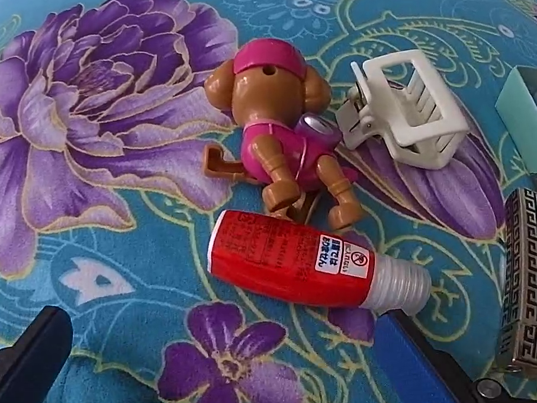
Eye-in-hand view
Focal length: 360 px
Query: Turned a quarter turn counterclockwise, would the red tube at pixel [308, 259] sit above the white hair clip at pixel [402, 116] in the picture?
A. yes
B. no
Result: B. no
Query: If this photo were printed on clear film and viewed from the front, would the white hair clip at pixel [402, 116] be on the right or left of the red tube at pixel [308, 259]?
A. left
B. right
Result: B. right
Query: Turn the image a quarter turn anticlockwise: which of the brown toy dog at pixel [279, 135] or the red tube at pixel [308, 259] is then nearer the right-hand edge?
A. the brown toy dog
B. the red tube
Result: B. the red tube
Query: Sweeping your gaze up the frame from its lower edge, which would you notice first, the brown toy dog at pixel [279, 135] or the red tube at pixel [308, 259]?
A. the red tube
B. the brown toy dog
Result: A. the red tube
